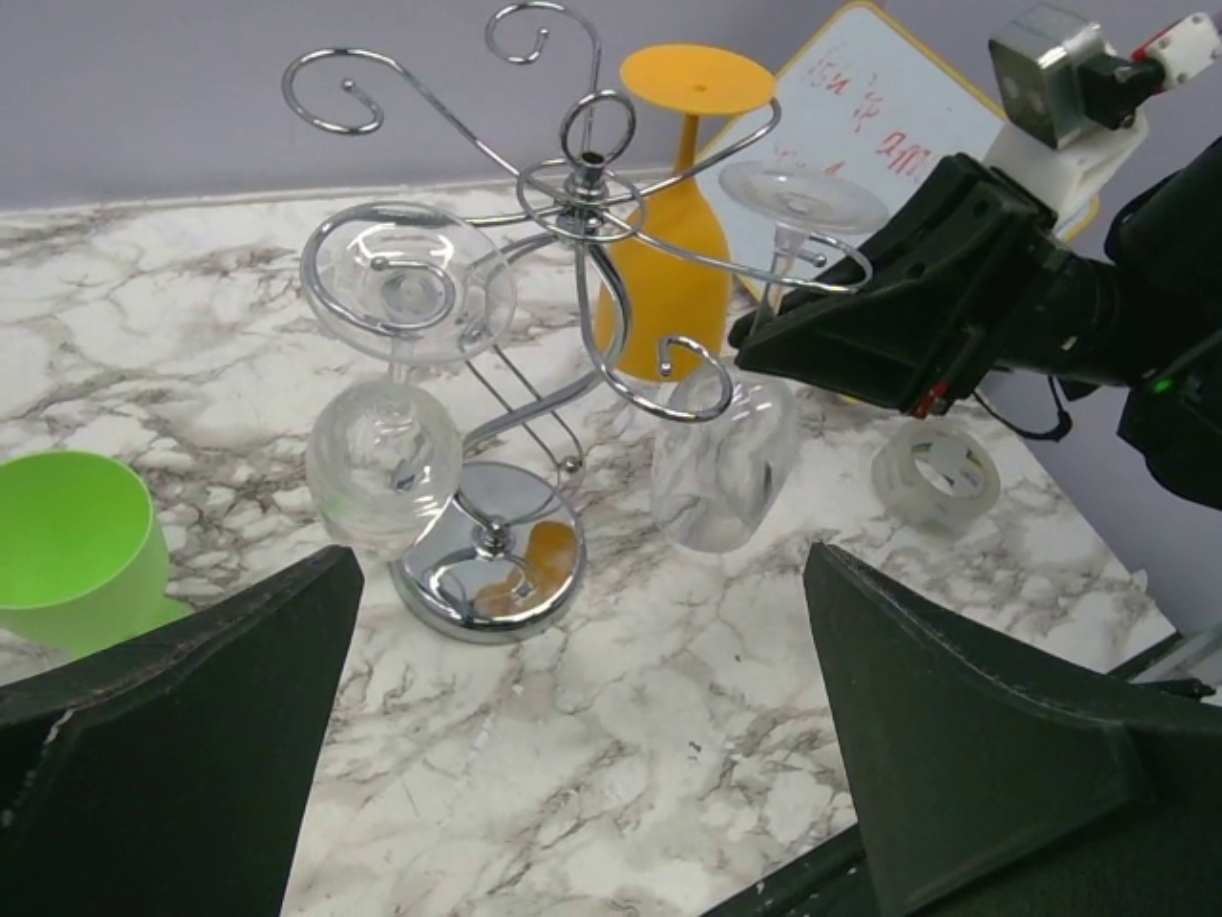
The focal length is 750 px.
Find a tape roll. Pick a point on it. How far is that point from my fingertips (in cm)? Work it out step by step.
Where the fingertips would meet: pixel (583, 562), depth ~ 14.9 cm
Tape roll: pixel (930, 449), depth ~ 72.2 cm
Ahead = object depth - fingertip depth = 72.2 - 14.9 = 57.3 cm
Right of the fingertips ~ 31.0 cm
Down from the fingertips ~ -3.6 cm
Straight-line distance = sqrt(ahead**2 + right**2 + down**2) = sqrt(57.3**2 + 31.0**2 + (-3.6)**2) = 65.2 cm
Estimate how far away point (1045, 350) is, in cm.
33.4
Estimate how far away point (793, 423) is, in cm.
36.1
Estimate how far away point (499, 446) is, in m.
0.628
